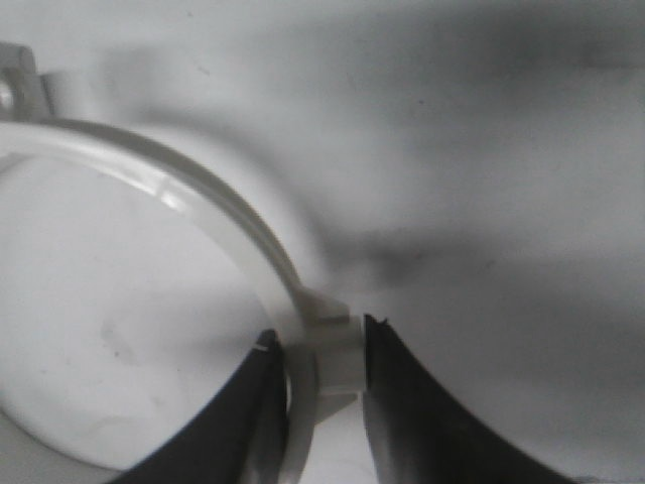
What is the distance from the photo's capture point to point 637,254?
0.450 feet

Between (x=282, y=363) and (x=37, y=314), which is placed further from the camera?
(x=37, y=314)

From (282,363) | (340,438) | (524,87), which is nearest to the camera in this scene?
(282,363)

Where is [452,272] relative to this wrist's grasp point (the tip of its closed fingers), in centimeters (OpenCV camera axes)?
(3.6, -2.0, 2.8)

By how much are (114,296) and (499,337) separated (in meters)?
0.12

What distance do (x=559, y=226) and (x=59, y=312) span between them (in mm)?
156

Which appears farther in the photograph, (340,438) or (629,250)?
(340,438)

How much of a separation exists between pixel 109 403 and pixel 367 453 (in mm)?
87

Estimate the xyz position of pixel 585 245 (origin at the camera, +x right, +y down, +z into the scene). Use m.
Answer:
(0.074, 0.004, 0.139)

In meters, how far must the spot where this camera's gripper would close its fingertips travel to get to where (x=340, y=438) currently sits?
0.06

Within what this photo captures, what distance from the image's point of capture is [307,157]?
0.14 metres

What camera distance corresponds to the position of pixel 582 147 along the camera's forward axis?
0.13 m

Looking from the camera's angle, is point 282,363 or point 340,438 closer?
point 282,363

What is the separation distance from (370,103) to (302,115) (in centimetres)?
1.9

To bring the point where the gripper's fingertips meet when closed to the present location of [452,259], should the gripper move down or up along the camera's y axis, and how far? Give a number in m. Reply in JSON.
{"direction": "up", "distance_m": 0.023}

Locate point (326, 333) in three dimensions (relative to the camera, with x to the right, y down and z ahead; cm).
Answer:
(0.2, 2.3, 11.1)

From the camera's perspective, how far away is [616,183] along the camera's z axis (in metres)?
0.13

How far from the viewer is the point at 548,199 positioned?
0.450 ft

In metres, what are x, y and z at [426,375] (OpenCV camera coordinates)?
(0.019, 0.026, 0.089)

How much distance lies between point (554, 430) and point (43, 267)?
167 mm

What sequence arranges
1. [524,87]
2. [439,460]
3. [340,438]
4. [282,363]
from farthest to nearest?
[340,438] → [524,87] → [282,363] → [439,460]

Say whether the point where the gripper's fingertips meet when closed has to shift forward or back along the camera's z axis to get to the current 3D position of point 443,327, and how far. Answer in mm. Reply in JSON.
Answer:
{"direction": "forward", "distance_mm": 32}

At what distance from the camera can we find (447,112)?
13.5 centimetres

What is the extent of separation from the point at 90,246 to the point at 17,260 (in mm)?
26

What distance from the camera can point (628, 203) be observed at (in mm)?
135

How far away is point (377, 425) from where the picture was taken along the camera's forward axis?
0.10m

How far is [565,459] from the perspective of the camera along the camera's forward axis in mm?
153
